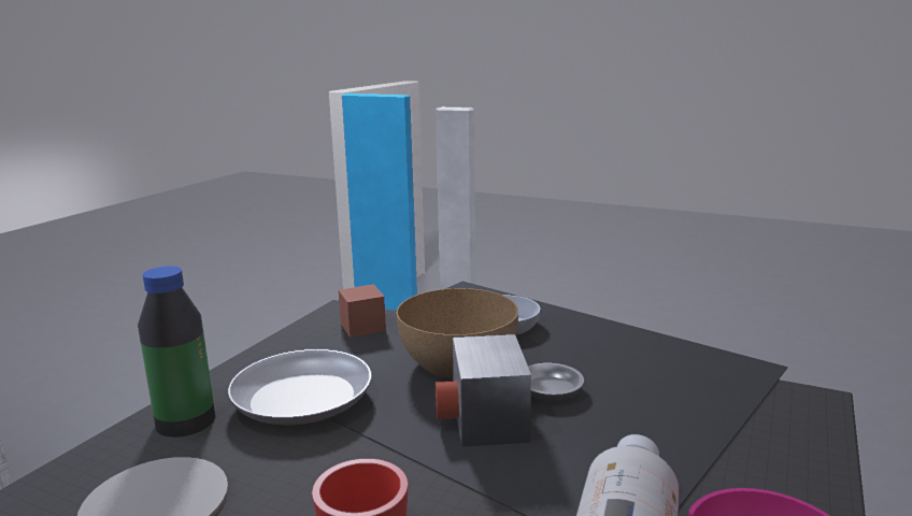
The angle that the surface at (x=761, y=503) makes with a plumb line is 27°.
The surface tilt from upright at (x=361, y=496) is 6°.
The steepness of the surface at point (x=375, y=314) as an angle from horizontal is 90°.
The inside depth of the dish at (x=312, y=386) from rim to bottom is 17 mm.
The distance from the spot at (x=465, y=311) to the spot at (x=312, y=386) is 184 mm.
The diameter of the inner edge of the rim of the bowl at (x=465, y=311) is 118 mm.
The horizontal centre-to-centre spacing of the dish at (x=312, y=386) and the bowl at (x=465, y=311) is 160 mm.
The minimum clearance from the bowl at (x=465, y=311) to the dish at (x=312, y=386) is 41 mm.
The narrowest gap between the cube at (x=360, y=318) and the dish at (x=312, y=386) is 77 mm.
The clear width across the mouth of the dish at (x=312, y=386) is 124 mm.
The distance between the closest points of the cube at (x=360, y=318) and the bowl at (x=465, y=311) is 57 mm.
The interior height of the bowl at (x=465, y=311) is 51 mm.
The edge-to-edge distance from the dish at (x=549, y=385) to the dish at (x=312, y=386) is 136 mm.
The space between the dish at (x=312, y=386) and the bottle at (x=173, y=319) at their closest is 14 mm.
